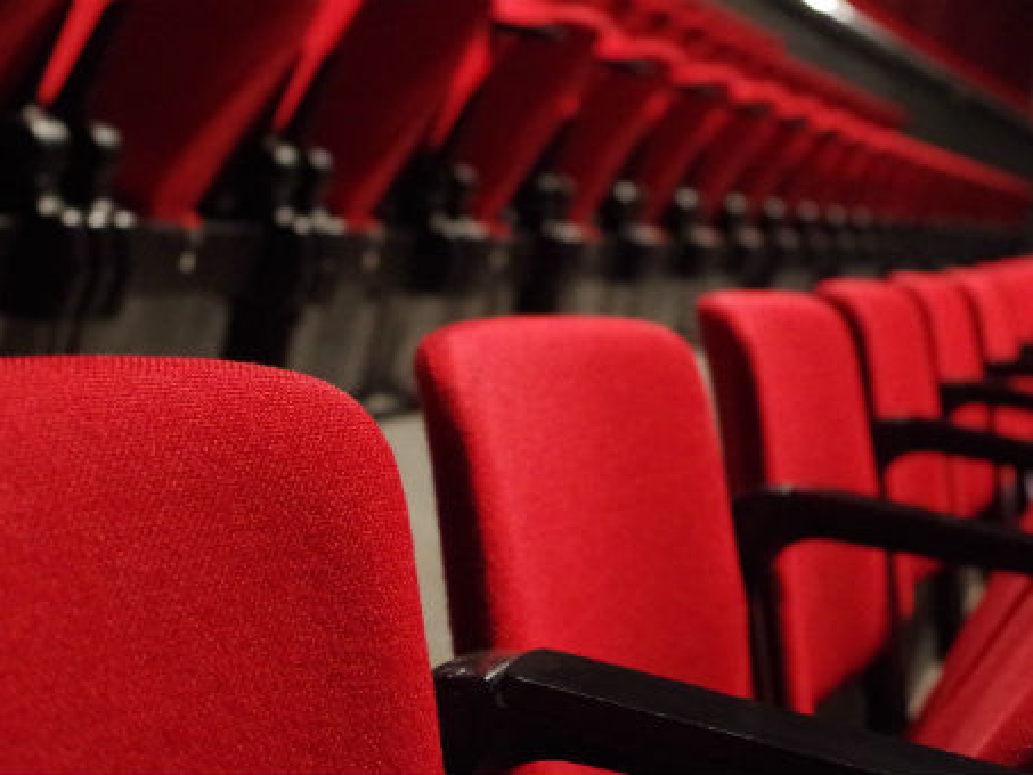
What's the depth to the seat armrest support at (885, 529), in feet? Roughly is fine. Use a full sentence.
The distance from the camera to the seat armrest support at (885, 529) is 7 feet.
